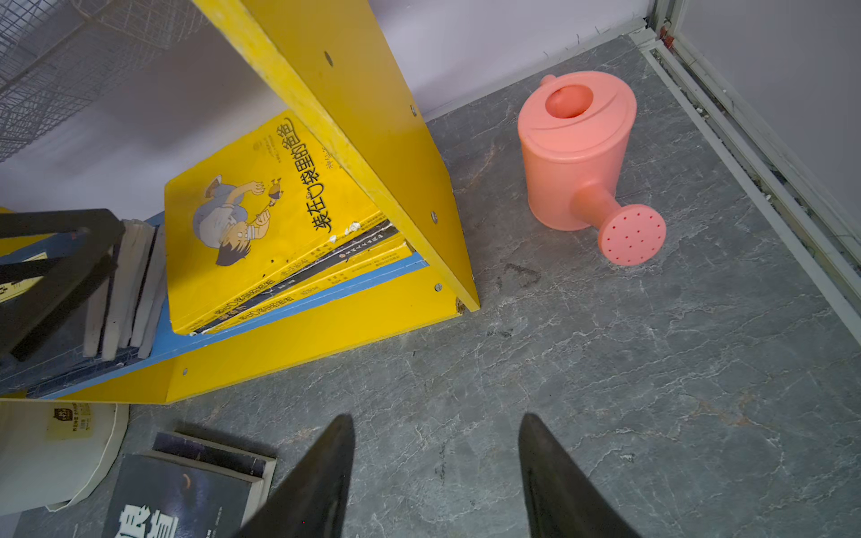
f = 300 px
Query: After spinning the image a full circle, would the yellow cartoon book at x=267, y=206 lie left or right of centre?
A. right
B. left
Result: B. left
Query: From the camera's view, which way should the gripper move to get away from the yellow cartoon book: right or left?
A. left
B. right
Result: B. right
